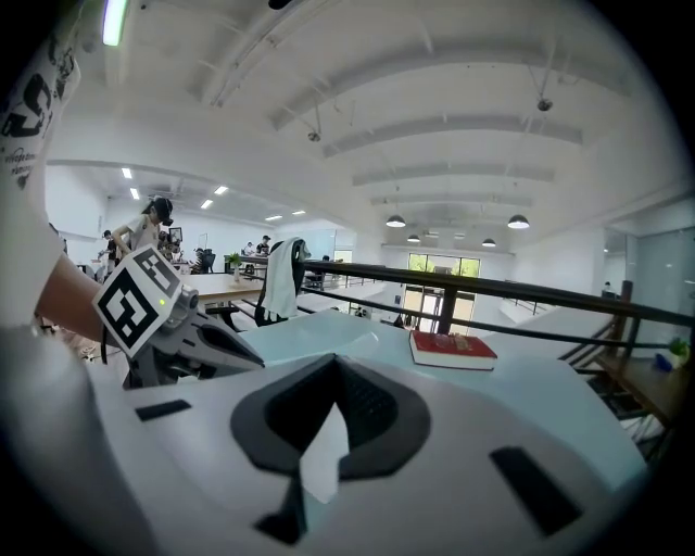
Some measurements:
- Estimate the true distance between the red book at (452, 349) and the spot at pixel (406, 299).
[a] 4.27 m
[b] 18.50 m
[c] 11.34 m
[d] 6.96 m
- [d]
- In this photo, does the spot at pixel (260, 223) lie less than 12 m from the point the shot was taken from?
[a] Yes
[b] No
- [a]
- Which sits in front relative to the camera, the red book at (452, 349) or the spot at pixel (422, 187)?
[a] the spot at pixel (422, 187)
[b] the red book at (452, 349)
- [b]
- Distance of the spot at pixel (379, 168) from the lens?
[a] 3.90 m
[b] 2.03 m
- [a]
